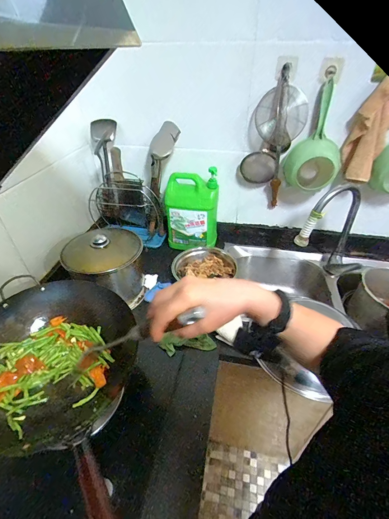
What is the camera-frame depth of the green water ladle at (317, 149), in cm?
85.3
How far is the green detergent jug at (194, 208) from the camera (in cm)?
97.8
